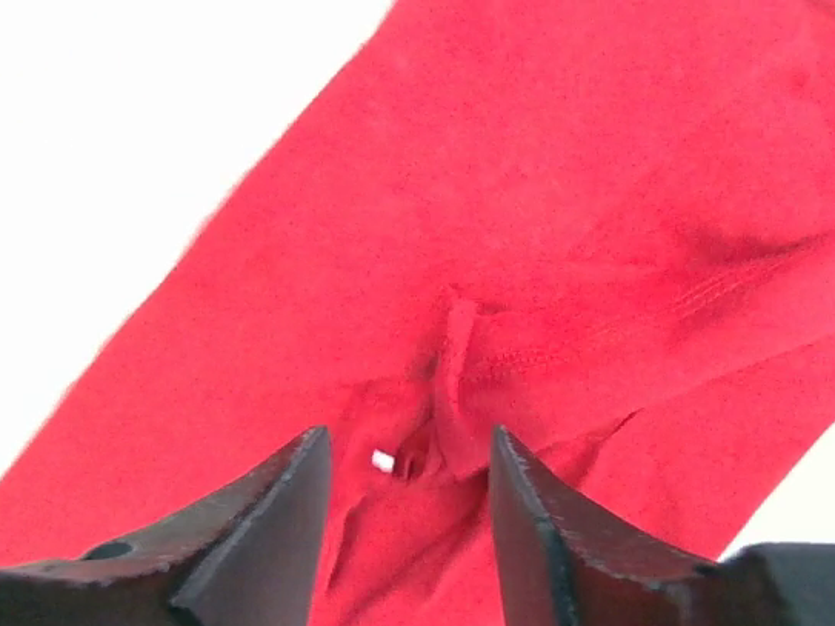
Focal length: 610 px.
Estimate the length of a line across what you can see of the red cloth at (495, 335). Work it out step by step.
Actual size ~ 23.7 cm
Endpoints: (276, 145), (730, 538)
Size in pixels = sqrt((730 - 276)**2 + (538 - 145)**2) = 600 px
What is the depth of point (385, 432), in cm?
22.9
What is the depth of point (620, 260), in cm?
22.3
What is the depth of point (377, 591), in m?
0.249
